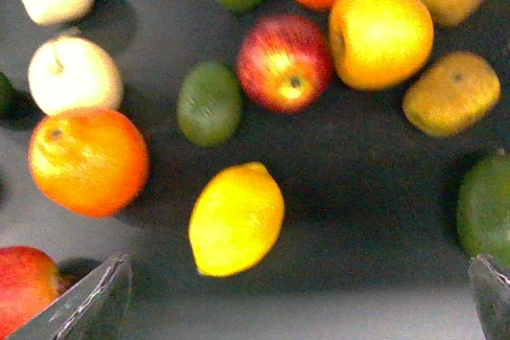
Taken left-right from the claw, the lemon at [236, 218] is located 2.8 cm left.
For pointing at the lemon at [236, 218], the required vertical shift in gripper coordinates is down.
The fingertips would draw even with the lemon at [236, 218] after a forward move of 16.8 cm.
